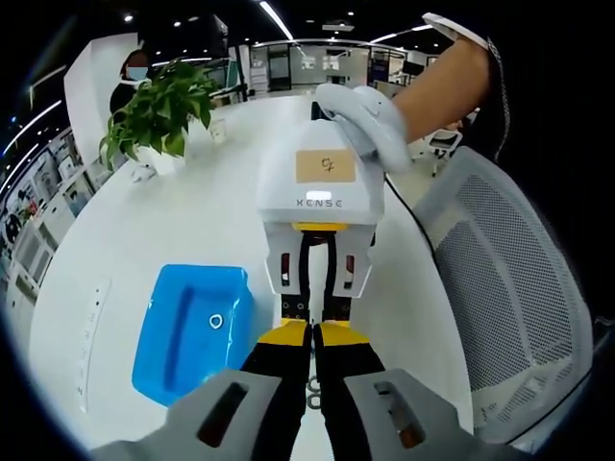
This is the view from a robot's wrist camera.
### what depth is the spot at column 329, row 295 at
6 inches

### what depth is the spot at column 188, row 370 at
6 inches

### what depth is the spot at column 447, row 144 at
61 inches

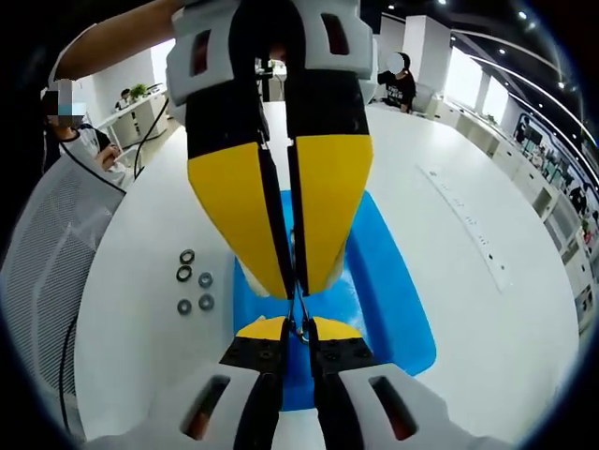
### what depth is the spot at column 395, row 283 at
5 inches

### what depth is the spot at column 171, row 348 at
5 inches

### what depth is the spot at column 387, row 312 at
6 inches

